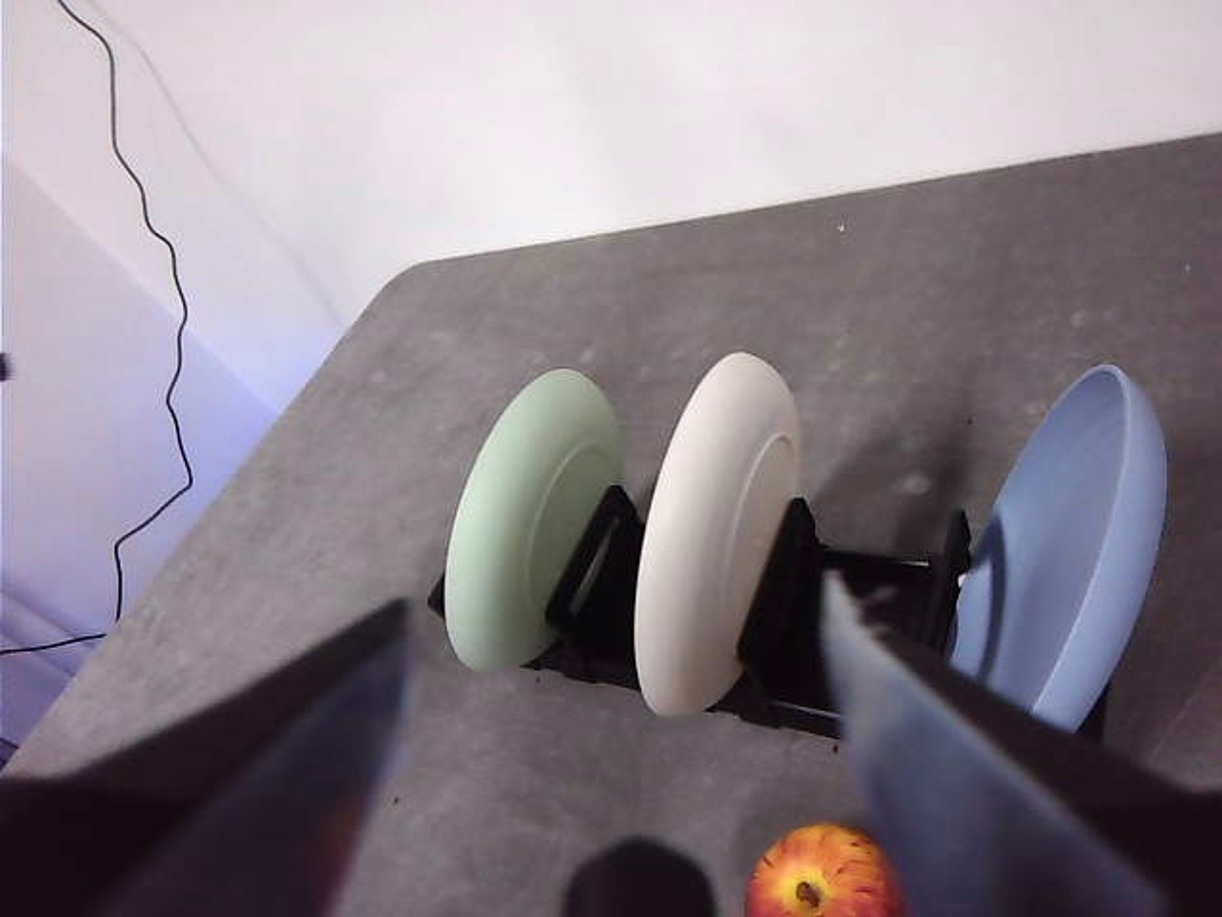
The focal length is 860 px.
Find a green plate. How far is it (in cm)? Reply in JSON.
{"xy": [548, 459], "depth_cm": 49.2}
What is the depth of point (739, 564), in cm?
42.8
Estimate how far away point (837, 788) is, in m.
0.461
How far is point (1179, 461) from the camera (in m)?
0.494
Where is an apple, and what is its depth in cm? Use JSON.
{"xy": [825, 870], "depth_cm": 37.5}
